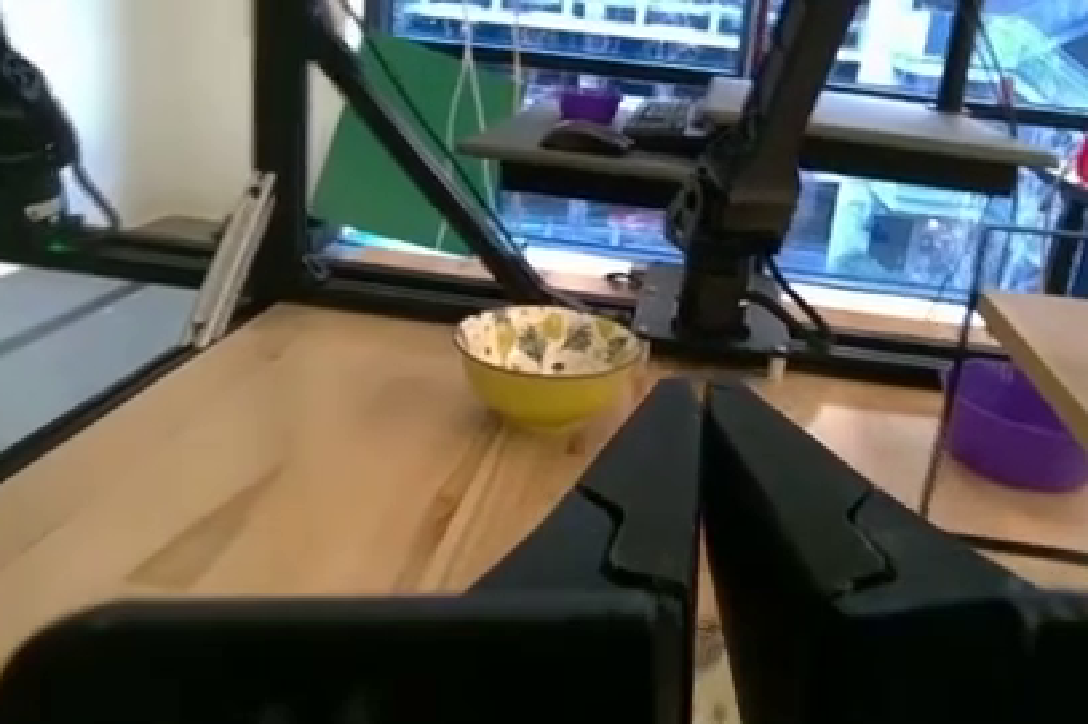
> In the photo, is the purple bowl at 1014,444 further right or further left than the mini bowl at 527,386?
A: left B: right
B: right
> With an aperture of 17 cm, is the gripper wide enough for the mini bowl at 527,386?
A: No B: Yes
B: Yes
